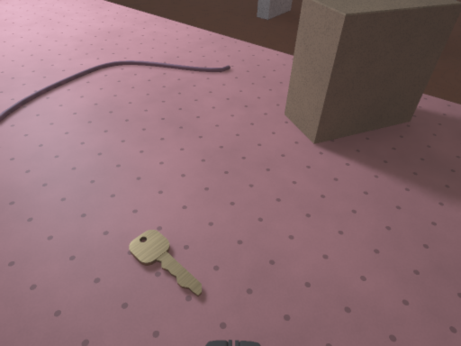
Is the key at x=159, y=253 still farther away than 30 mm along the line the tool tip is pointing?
Yes
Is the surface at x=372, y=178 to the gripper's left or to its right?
Right
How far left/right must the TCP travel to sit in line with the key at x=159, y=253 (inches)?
1.5 in to the left
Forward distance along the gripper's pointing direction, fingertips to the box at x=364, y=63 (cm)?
13.2 cm
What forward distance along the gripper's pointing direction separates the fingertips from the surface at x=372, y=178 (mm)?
125 mm
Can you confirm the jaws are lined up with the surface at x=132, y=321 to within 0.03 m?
No
